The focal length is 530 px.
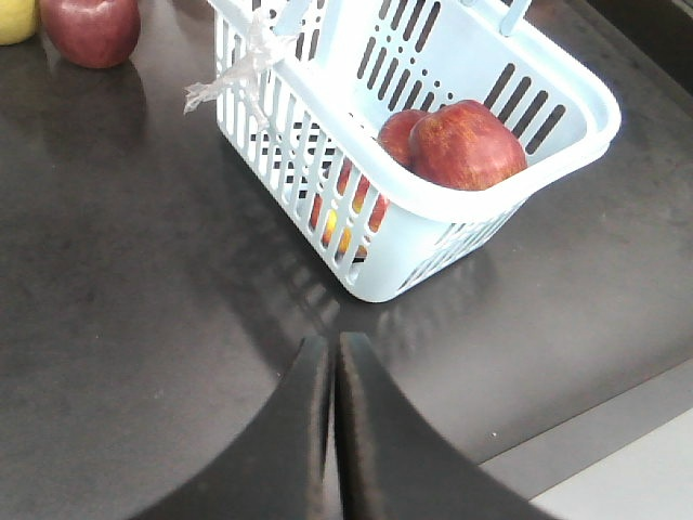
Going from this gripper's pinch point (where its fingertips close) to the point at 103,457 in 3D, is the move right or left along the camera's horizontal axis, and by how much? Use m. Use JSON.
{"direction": "left", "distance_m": 0.125}

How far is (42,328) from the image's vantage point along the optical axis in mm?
326

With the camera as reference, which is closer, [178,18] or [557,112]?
[557,112]

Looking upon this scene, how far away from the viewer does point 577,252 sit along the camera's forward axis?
0.47m

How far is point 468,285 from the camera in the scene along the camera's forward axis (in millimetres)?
424

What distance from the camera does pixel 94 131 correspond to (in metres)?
0.43

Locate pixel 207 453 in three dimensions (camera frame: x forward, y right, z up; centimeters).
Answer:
(30.5, -7.2, -12.5)

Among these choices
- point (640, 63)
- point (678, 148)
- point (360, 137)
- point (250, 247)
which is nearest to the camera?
point (360, 137)

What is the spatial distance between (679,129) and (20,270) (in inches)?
27.06

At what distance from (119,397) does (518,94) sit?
42.4 cm

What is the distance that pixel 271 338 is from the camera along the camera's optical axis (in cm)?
35.8

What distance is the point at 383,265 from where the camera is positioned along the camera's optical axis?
342mm

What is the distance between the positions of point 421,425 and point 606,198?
51.9 cm

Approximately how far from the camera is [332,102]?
0.944ft

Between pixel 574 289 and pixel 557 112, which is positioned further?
pixel 574 289

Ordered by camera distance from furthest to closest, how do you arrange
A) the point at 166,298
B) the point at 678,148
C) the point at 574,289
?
1. the point at 678,148
2. the point at 574,289
3. the point at 166,298

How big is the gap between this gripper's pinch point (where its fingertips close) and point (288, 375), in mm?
27

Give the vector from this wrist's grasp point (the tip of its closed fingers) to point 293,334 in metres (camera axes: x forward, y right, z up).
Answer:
(0.243, -0.027, -0.038)

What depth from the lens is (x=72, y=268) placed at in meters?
0.35

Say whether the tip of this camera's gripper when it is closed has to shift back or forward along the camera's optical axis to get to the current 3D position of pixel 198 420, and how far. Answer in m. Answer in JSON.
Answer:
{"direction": "forward", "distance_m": 0.194}

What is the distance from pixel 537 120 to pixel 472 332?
0.16 metres

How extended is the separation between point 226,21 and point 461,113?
0.16 metres

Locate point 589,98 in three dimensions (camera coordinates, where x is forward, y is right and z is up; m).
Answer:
(0.358, 0.170, 0.090)

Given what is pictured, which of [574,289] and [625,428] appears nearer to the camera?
[625,428]

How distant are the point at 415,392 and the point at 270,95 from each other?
223mm

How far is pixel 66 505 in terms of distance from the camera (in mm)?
275

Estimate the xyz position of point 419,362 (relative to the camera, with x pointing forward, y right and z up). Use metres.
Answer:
(0.373, 0.060, -0.090)
